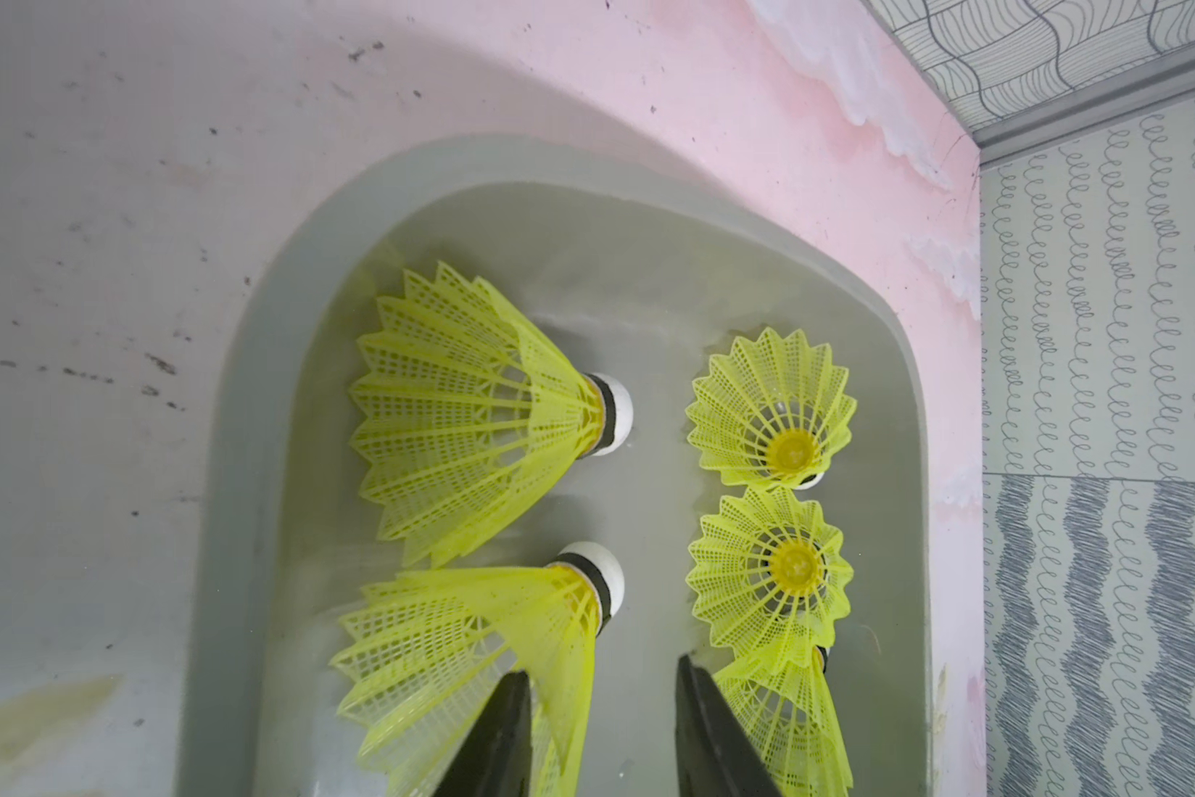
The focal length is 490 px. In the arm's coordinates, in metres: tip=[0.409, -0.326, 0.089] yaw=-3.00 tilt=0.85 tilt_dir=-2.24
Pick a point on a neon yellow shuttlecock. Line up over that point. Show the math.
Neon yellow shuttlecock: pixel (771, 409)
Spot straight below the gripper: (531, 657)
Error right in the picture ≈ 0.122 m
Error up in the picture ≈ 0.064 m
Picture right, in the arm's axes = (cos(yaw), sin(yaw)) = (cos(-3.00), sin(-3.00)) = (-0.990, -0.141)
Picture up, in the arm's axes = (-sin(yaw), cos(yaw)) = (0.141, -0.990)
Move = error right × picture right + error up × picture up = 0.122 × (-0.990, -0.141) + 0.064 × (0.141, -0.990) = (-0.112, -0.081) m
Goal = tip + move = (0.409, -0.326) + (-0.112, -0.081) = (0.297, -0.407) m
Length of the move = √((-0.112)² + (-0.081)²) = 0.138 m
Lined up before moving (within 0.02 m)? 0.138 ≥ 0.02, so no
